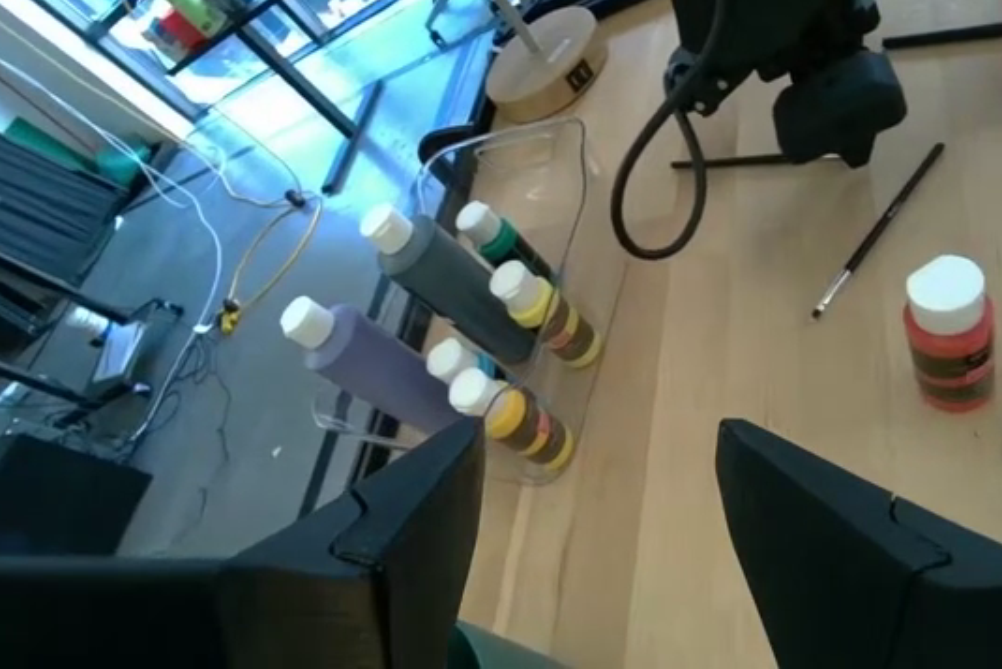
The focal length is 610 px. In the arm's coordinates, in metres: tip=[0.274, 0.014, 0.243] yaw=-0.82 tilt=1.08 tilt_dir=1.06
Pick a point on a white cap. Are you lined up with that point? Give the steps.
White cap: pixel (946, 283)
Going straight down, the gripper lands at: (831, 660)
Gap right in the picture ≈ 0.092 m
Gap up in the picture ≈ 0.114 m
Picture right, in the arm's axes = (cos(yaw), sin(yaw)) = (cos(-0.82), sin(-0.82)) = (0.682, -0.731)
Picture up, in the arm's axes = (-sin(yaw), cos(yaw)) = (0.731, 0.682)
Move = gap right * picture right + gap up * picture up = 0.092 * (0.682, -0.731) + 0.114 * (0.731, 0.682) = (0.146, 0.010) m
New position = tip + move = (0.274, 0.014) + (0.146, 0.010) = (0.420, 0.024) m
Length of the move = sqrt(0.146^2 + 0.010^2) = 0.146 m
Lined up (within 0.02 m)? 0.146 >= 0.02, so no
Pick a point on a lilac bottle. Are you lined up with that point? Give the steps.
Lilac bottle: pixel (356, 356)
Going straight down, the gripper lands at: (831, 660)
Gap right in the picture ≈ -0.224 m
Gap up in the picture ≈ 0.179 m
Picture right, in the arm's axes = (cos(yaw), sin(yaw)) = (cos(-0.82), sin(-0.82)) = (0.682, -0.731)
Picture up, in the arm's axes = (-sin(yaw), cos(yaw)) = (0.731, 0.682)
Move = gap right * picture right + gap up * picture up = -0.224 * (0.682, -0.731) + 0.179 * (0.731, 0.682) = (-0.022, 0.286) m
New position = tip + move = (0.274, 0.014) + (-0.022, 0.286) = (0.252, 0.300) m
Length of the move = sqrt((-0.022)^2 + 0.286^2) = 0.287 m
Lined up (within 0.02 m)? 0.287 >= 0.02, so no
